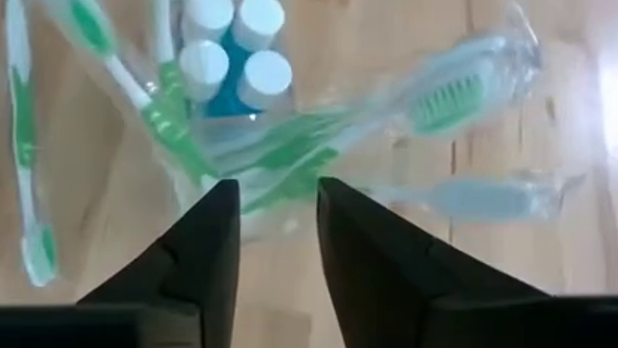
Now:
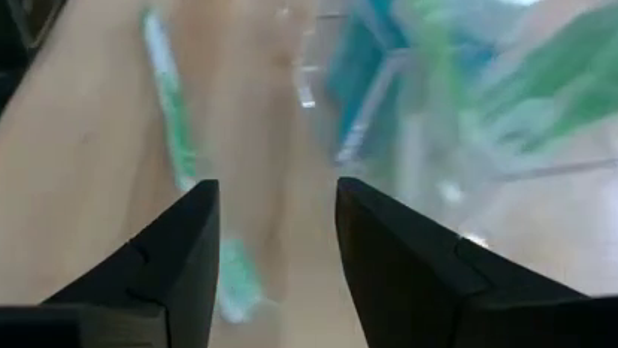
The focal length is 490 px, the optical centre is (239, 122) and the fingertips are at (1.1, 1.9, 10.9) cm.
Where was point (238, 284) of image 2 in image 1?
[39, 257]
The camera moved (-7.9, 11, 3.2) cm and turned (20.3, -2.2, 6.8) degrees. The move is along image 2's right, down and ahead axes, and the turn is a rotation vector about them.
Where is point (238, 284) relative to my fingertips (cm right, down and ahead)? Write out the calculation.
Match in image 1: (39, 257)
Lens distortion: small
Without the rotation = (39, 257) rotated by (-20.3, 2.2, -6.8) degrees = (56, 498)
Disparity in y = 498 - 284 = 214 px
Pixels from centre = 498 - 122 = 376 px
Depth = (focal length * move down - pixels from centre * move ahead) / disparity = (490 * 11 - 376 * 3.2) / 214 = (5390 - 1203.2) / 214 = 4186.8 / 214 = 19.6 cm
Right of the camera = (x - centre x) * depth / focal length = (238 - 239) * 19.6 / 490 = 0.0 cm
Down from the camera = (y - centre y) * depth / focal length = (284 - 122) * 19.6 / 490 = 6.5 cm
From the fingertips = (right, down, depth) - fingertips = (0.0, 6.5, 19.6) - (1.1, 1.9, 10.9) = (-1.1, 4.6, 8.7) cm
Between the fingers? no
